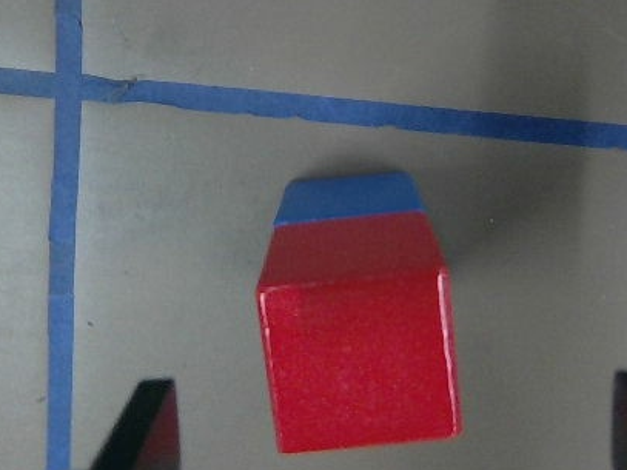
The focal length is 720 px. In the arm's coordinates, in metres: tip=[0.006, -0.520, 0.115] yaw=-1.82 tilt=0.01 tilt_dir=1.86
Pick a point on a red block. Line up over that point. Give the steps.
Red block: pixel (353, 293)
Going straight down, the gripper lands at: (384, 350)
Error right in the picture ≈ -0.008 m
Error up in the picture ≈ 0.015 m
Picture right, in the arm's axes = (cos(yaw), sin(yaw)) = (cos(-1.82), sin(-1.82)) = (-0.247, -0.969)
Picture up, in the arm's axes = (-sin(yaw), cos(yaw)) = (0.969, -0.247)
Move = error right × picture right + error up × picture up = -0.008 × (-0.247, -0.969) + 0.015 × (0.969, -0.247) = (0.017, 0.004) m
Goal = tip + move = (0.006, -0.520) + (0.017, 0.004) = (0.023, -0.516) m
Length of the move = √(0.017² + 0.004²) = 0.017 m
Lined up to begin with (within 0.02 m)? 0.017 < 0.02, so yes
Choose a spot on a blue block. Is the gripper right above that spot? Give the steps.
Blue block: pixel (311, 201)
Going straight down, the gripper lands at: (384, 350)
Error right in the picture ≈ -0.021 m
Error up in the picture ≈ 0.023 m
Picture right, in the arm's axes = (cos(yaw), sin(yaw)) = (cos(-1.82), sin(-1.82)) = (-0.247, -0.969)
Picture up, in the arm's axes = (-sin(yaw), cos(yaw)) = (0.969, -0.247)
Move = error right × picture right + error up × picture up = -0.021 × (-0.247, -0.969) + 0.023 × (0.969, -0.247) = (0.027, 0.015) m
Goal = tip + move = (0.006, -0.520) + (0.027, 0.015) = (0.033, -0.505) m
Length of the move = √(0.027² + 0.015²) = 0.031 m
Lined up (within 0.02 m)? 0.031 ≥ 0.02, so no
